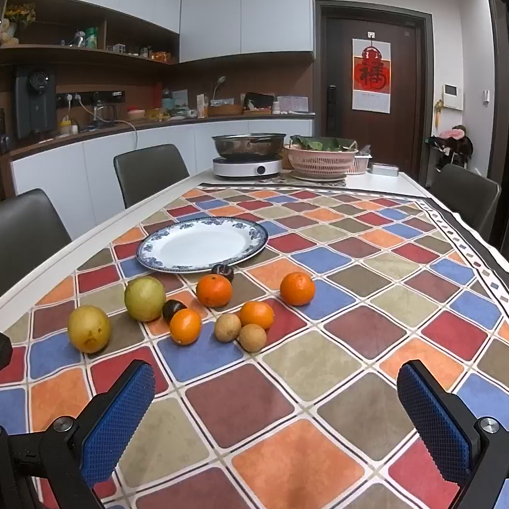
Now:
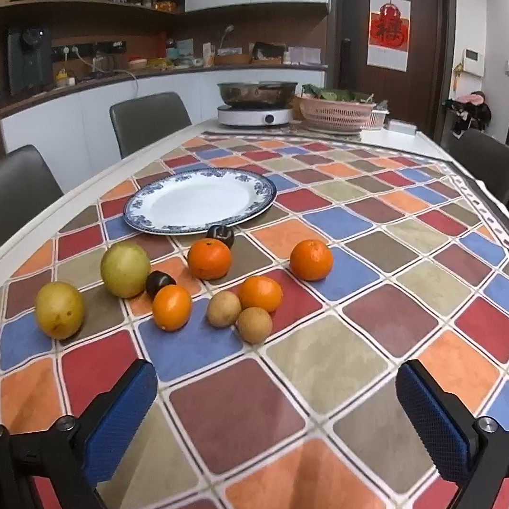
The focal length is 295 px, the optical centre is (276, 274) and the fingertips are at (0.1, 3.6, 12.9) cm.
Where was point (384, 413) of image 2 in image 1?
[359, 401]
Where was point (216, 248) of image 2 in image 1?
[219, 282]
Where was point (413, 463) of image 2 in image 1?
[386, 438]
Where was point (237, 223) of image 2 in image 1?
[236, 263]
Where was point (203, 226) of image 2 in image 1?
[207, 266]
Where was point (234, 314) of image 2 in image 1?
[236, 330]
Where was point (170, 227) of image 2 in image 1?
[179, 267]
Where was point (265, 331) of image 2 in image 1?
[261, 342]
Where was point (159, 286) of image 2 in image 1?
[174, 311]
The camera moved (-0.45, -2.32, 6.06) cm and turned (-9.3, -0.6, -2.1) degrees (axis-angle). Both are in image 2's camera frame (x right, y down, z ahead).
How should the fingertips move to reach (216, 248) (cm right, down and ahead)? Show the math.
Match in image 1: (219, 282)
Lens distortion: small
Corrected for the turn = (219, 282) rotated by (9.3, 0.6, 2.1) degrees = (222, 232)
Disparity in y = 232 - 248 = -16 px
Pixels from centre = 232 - 274 = -42 px
Depth = (focal length * move down - pixels from centre * move ahead) / disparity = (295 * (-2.32) - (-42) * 6.06) / (-16) = (-684.4 - (-254.52)) / (-16) = -429.88 / (-16) = 26.9 cm
Right of the camera ≈ -5.6 cm
Down from the camera ≈ -2.4 cm
Offset = (right, down, depth) - fingertips = (-5.6, -2.4, 26.9) - (0.1, 3.6, 12.9) = (-5.7, -6.0, 14.0) cm
Between the fingers? no
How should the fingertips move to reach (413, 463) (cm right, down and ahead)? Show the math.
Match in image 1: (386, 438)
Lens distortion: too large to triangulate
Estimated depth ≈ 14.0 cm
Right of the camera ≈ 8.5 cm
Down from the camera ≈ 11.7 cm
Offset = (right, down, depth) - fingertips = (8.5, 11.7, 14.0) - (0.1, 3.6, 12.9) = (8.4, 8.1, 1.1) cm
Between the fingers? no
